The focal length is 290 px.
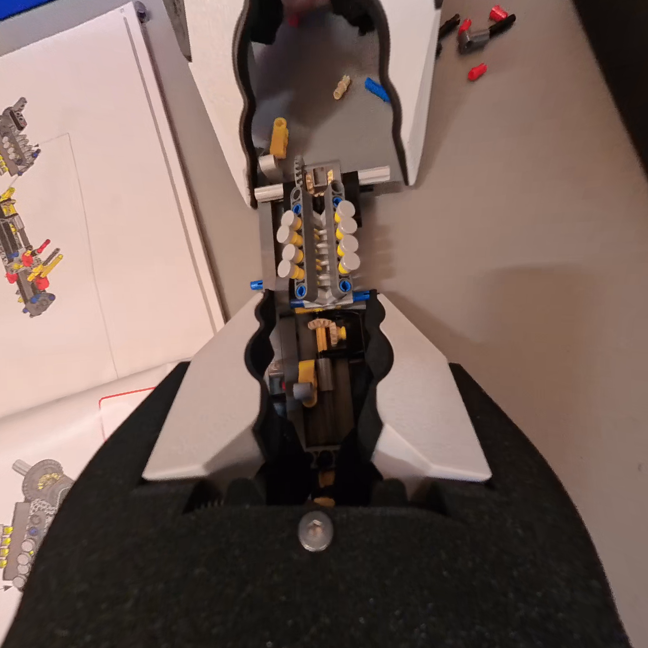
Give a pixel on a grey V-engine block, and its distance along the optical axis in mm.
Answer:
(319,244), 137 mm

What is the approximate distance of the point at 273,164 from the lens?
15.5 cm

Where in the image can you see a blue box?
(15,2)

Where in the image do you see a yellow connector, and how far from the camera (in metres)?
(278, 136), 0.173 metres

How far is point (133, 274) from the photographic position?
6.58 inches

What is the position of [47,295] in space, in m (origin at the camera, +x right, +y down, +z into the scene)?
(-0.163, -0.016, 0.168)

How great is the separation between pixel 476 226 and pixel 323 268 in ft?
0.297

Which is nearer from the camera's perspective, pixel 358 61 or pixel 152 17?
pixel 358 61

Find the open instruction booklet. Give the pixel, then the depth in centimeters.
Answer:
[89,210], 17.9 centimeters

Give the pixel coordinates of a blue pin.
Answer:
(377,88)

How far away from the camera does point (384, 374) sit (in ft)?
0.299

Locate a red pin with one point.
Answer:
[476, 71]

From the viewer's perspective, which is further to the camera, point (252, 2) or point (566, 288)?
point (566, 288)

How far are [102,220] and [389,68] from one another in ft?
0.583

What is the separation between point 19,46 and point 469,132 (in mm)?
329

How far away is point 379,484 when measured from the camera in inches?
2.35

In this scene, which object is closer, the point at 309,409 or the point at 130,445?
the point at 130,445

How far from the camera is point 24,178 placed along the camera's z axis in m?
0.188

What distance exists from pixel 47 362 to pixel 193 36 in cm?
17.8

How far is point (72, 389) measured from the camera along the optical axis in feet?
0.509

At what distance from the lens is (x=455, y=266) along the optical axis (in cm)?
15.6

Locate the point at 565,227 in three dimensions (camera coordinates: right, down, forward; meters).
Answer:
(0.128, -0.051, 0.155)

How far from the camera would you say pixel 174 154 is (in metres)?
0.182
